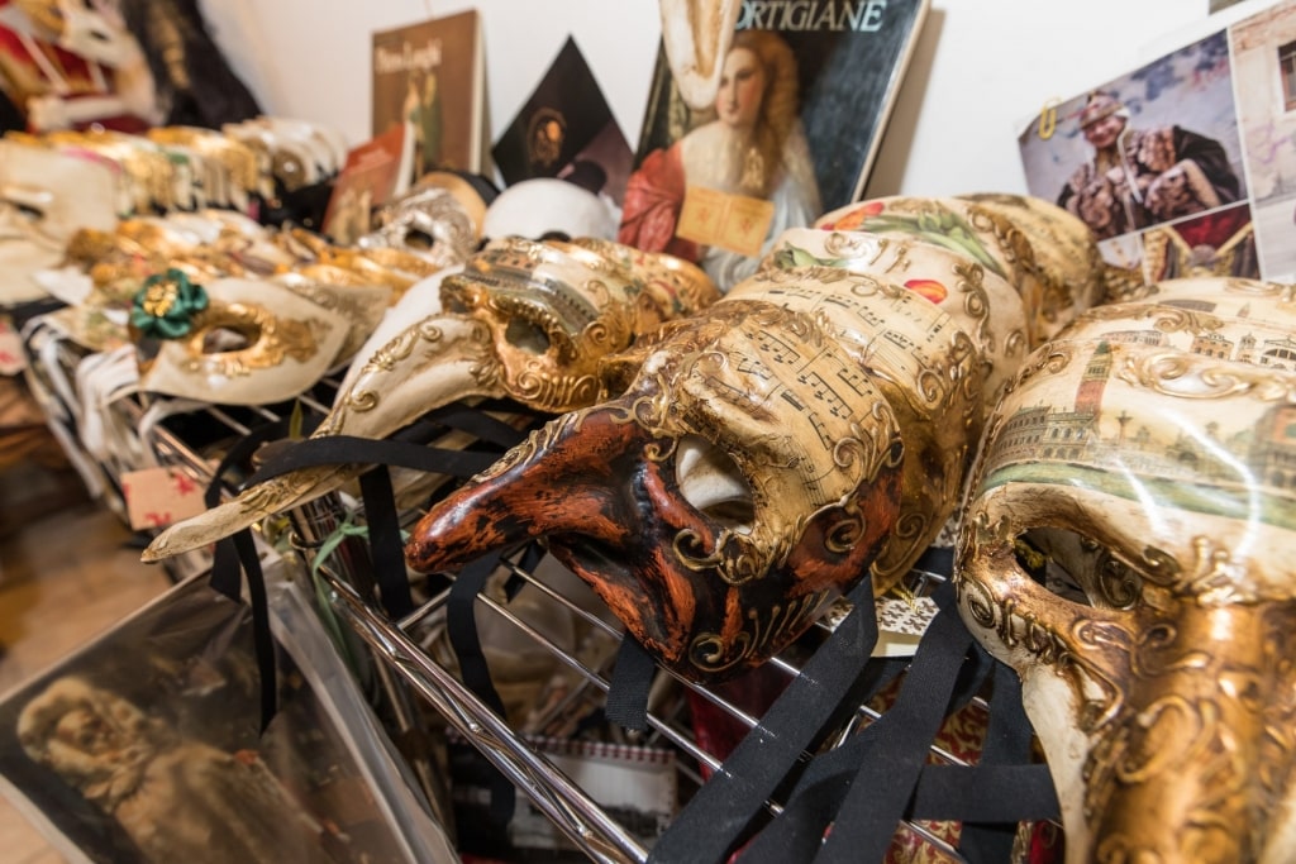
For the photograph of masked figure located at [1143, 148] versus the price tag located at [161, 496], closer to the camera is the photograph of masked figure.
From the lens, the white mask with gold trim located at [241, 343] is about 0.653 m away.
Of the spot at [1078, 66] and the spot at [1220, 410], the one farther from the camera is the spot at [1078, 66].
